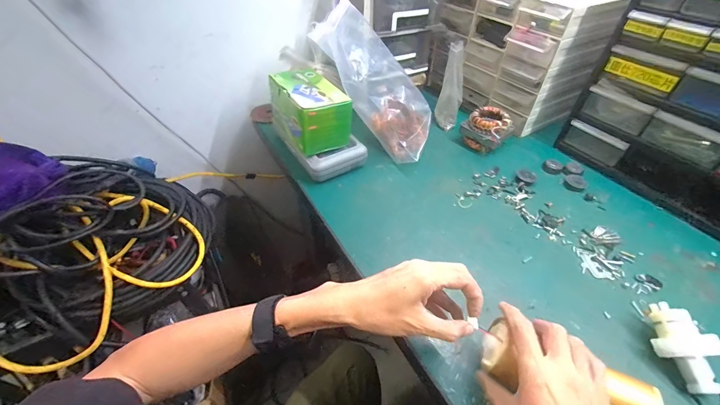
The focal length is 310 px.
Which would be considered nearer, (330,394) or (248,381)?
(330,394)

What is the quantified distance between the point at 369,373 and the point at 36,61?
1036mm

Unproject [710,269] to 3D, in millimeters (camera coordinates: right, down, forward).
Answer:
(545, 103, 479)

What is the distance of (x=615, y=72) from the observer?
0.554 metres

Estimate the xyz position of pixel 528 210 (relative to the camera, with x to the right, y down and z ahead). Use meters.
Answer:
(0.308, 0.015, 0.563)

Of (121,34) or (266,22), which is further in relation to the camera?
(266,22)

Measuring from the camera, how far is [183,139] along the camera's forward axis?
0.863 m

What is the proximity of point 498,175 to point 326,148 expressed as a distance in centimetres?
35.6

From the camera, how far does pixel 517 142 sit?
713mm

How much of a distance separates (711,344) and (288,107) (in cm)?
69.1

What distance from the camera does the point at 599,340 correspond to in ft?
1.314

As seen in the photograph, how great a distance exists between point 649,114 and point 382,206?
0.495 m

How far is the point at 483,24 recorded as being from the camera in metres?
0.718

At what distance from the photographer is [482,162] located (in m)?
0.667

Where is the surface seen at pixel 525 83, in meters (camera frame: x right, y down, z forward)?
(0.359, -0.258, 0.670)

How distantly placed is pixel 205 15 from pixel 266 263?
766 millimetres

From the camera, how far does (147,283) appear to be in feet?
1.743

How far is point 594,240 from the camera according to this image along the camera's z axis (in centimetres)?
51.5

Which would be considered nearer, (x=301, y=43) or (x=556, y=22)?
(x=556, y=22)

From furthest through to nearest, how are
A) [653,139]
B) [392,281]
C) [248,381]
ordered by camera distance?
[248,381]
[653,139]
[392,281]

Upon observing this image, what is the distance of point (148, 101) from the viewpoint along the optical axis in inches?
29.64

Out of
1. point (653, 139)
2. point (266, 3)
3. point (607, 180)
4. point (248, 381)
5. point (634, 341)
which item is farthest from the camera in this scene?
point (248, 381)

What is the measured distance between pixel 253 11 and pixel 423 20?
0.433 metres
